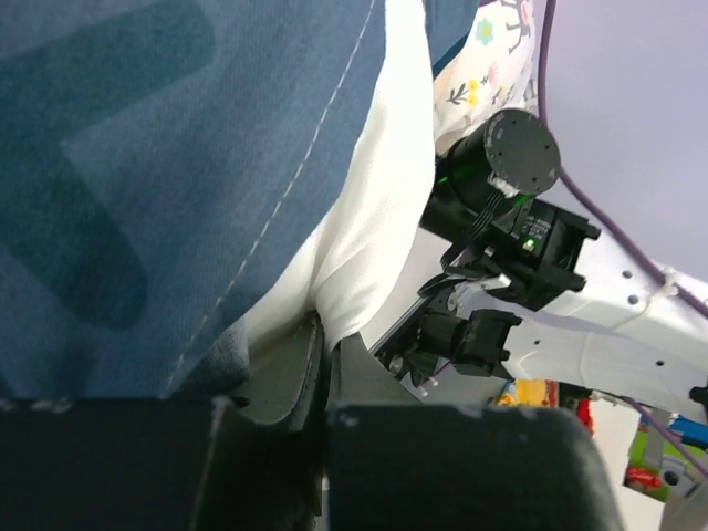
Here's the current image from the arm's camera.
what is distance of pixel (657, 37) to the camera approximately 55.0 cm
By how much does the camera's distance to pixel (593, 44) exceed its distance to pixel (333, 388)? approximately 51.0 cm
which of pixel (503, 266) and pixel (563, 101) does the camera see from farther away pixel (563, 101)
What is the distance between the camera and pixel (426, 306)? approximately 62.4 cm
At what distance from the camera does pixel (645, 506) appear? approximately 223.1 cm
